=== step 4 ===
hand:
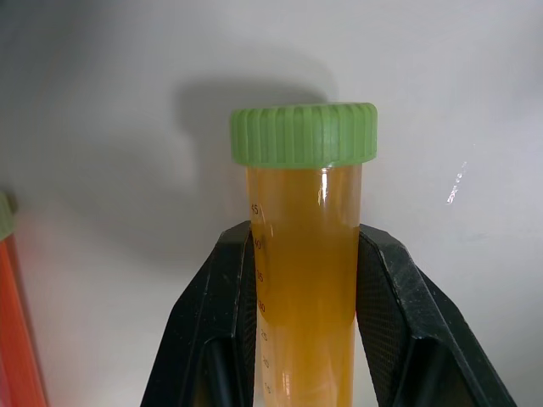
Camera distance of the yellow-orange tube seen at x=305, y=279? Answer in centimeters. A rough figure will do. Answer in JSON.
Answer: {"estimate_cm": 8}
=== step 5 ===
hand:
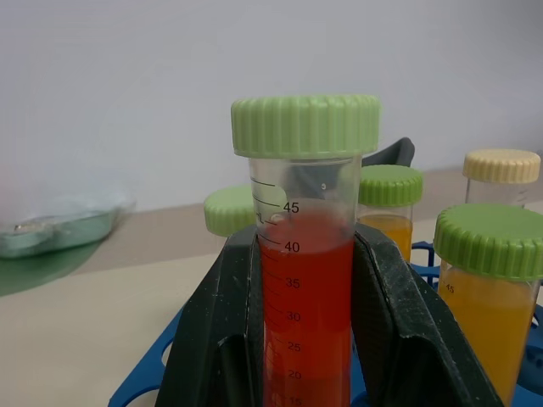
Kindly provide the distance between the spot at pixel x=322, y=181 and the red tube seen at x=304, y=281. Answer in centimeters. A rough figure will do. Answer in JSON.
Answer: {"estimate_cm": 2}
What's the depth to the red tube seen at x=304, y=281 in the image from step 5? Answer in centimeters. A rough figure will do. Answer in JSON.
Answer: {"estimate_cm": 8}
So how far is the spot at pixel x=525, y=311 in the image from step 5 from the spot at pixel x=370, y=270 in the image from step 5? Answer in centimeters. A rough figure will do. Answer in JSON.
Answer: {"estimate_cm": 7}
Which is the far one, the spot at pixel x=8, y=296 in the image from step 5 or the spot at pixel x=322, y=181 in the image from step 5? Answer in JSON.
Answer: {"estimate": "spot at pixel x=8, y=296 in the image from step 5"}
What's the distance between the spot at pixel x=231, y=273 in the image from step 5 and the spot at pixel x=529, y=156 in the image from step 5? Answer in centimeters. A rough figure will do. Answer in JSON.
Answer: {"estimate_cm": 17}
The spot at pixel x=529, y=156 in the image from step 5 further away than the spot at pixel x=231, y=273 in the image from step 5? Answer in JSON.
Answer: {"estimate": true}
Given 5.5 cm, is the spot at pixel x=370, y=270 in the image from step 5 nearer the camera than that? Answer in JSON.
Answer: {"estimate": false}
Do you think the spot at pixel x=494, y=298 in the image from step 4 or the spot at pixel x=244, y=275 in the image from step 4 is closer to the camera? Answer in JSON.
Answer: {"estimate": "spot at pixel x=244, y=275 in the image from step 4"}
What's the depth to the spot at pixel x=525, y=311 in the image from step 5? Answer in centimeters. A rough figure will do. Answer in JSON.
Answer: {"estimate_cm": 10}
